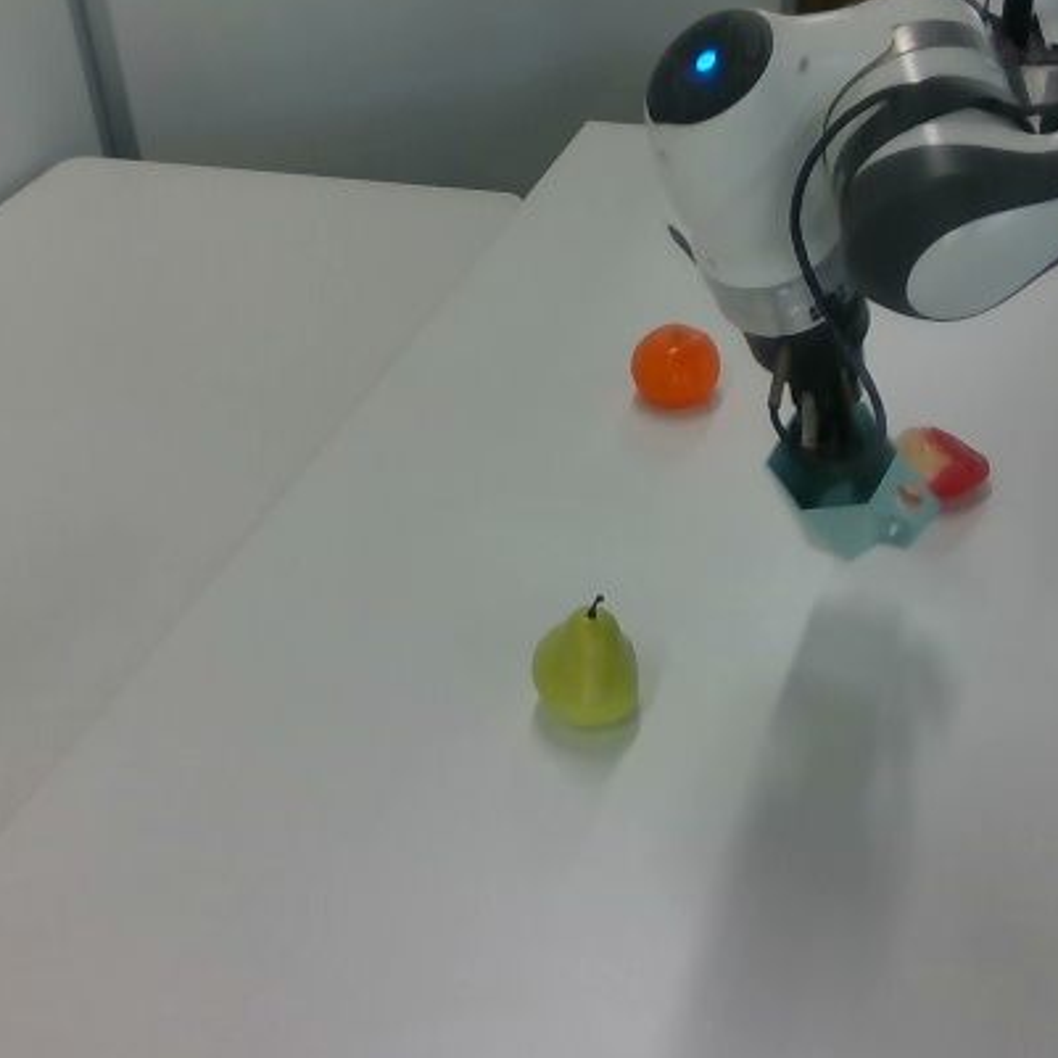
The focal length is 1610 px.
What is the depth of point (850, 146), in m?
0.794
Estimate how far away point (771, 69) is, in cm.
78.2
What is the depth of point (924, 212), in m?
0.749
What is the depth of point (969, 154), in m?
0.749
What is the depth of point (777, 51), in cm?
78.4
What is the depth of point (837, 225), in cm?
87.5
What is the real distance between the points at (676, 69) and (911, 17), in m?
0.119
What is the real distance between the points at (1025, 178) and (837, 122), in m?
0.107
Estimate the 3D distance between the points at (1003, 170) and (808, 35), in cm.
12.3
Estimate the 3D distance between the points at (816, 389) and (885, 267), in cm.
20.6
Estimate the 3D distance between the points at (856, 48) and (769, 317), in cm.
16.4
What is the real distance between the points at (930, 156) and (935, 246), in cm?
4.3
